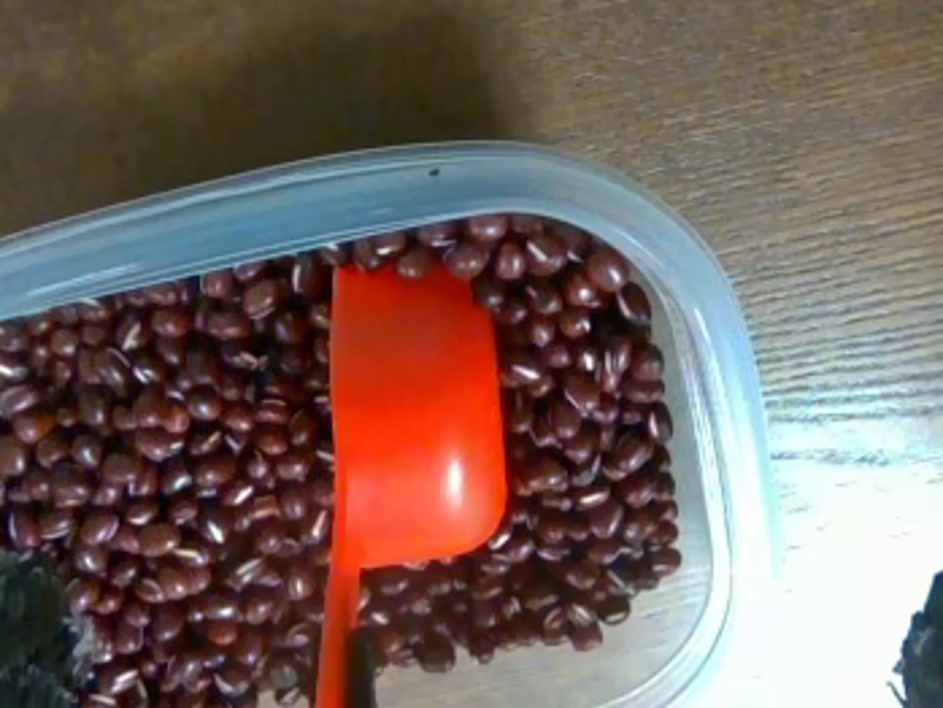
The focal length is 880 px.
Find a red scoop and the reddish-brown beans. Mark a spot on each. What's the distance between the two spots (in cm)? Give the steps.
Red scoop: at (417, 409), depth ≈ 14.5 cm
Reddish-brown beans: at (133, 449), depth ≈ 16.3 cm
Difference in the image plane ≈ 5.6 cm
Depth difference = 16.3 − 14.5 = 1.8 cm
Distance = √(difference in the image plane² + depth difference²) = √(5.6² + 1.8²) = 5.9 cm
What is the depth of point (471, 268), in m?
0.154
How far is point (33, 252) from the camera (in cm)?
13.5
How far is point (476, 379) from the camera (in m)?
0.152
